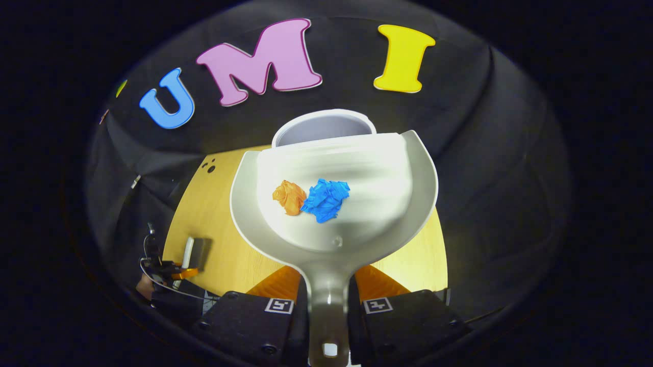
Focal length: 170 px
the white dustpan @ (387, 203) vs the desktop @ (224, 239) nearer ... white dustpan
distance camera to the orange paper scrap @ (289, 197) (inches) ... 6.5
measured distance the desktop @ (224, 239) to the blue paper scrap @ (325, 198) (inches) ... 18.3
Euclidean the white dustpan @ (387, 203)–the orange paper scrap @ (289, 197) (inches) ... 3.8
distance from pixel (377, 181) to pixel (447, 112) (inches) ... 20.5
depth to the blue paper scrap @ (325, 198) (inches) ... 6.1
